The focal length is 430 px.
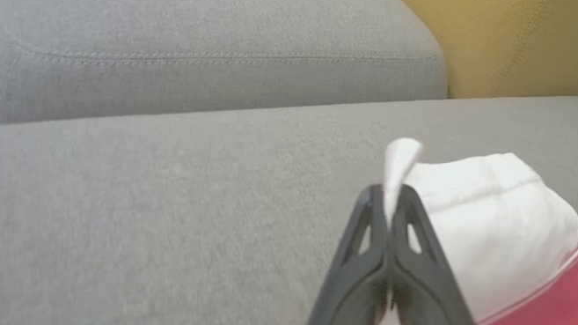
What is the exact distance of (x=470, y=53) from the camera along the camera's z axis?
63.0cm

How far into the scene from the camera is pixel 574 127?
42.7 cm

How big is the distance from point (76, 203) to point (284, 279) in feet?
0.399

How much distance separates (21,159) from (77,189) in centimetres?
4.5

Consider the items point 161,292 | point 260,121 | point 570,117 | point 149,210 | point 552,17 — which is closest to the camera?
point 161,292

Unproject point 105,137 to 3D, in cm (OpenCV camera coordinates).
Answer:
(-11.8, -1.6, 31.5)

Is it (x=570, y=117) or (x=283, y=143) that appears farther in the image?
(x=570, y=117)

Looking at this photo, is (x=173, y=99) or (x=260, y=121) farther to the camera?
(x=173, y=99)

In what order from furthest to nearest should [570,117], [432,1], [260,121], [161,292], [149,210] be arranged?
[432,1], [570,117], [260,121], [149,210], [161,292]

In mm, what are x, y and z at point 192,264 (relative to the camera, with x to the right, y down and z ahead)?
(-48, 52, 235)

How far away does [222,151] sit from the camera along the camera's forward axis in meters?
0.313

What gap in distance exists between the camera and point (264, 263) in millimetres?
240

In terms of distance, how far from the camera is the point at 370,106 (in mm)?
407

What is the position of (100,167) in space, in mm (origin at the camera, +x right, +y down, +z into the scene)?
(-111, 3, 288)

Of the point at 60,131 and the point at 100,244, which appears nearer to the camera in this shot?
the point at 100,244

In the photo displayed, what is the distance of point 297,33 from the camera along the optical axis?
1.710ft

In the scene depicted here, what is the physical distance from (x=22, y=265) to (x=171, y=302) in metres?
0.071

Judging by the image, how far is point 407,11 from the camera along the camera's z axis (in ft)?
2.161

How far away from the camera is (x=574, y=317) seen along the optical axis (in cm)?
22.3

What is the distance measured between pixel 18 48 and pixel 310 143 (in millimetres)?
292

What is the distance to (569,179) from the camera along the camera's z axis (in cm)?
33.8

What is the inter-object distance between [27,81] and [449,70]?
55.1 cm

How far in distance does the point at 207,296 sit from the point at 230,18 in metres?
0.360
